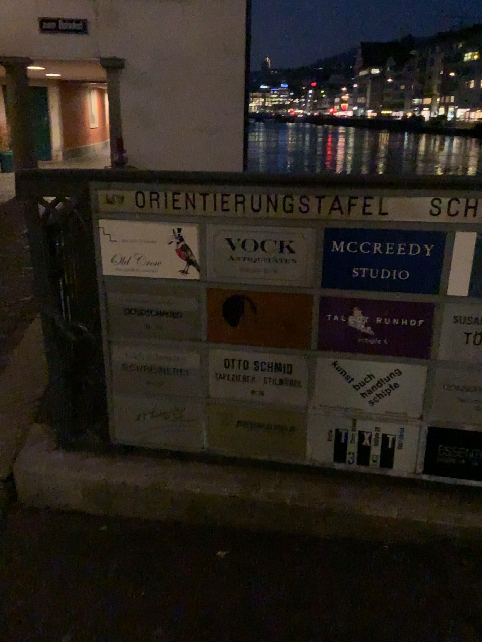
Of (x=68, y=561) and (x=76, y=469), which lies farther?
(x=76, y=469)

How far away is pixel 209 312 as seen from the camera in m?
1.75

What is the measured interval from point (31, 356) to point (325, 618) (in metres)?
2.41

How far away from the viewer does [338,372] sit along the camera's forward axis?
1735 millimetres

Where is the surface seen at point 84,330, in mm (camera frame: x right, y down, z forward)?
(-559, 35, 1977)

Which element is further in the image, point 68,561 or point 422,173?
point 68,561

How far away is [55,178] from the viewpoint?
1.77 metres

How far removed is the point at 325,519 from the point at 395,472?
28cm

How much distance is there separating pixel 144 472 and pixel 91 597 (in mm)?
433

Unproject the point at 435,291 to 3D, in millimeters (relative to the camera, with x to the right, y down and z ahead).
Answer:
(556, -85, 1589)

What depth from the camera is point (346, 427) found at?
70.7 inches

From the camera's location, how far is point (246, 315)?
1.73 metres

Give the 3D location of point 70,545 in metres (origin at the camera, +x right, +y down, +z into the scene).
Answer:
(-0.56, 0.74, 1.84)

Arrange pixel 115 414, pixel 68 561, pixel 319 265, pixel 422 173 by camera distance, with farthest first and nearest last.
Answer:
pixel 115 414 → pixel 68 561 → pixel 319 265 → pixel 422 173

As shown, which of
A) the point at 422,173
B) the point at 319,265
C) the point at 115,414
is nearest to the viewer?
the point at 422,173

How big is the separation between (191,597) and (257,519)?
35 cm

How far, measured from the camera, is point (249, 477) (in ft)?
6.24

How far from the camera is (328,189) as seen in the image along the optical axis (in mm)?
1557

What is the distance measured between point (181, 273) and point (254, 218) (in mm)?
293

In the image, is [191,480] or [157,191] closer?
[157,191]

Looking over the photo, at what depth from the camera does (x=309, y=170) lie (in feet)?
5.38

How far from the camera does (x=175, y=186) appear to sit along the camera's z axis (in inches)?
64.6

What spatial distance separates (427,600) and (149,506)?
932mm
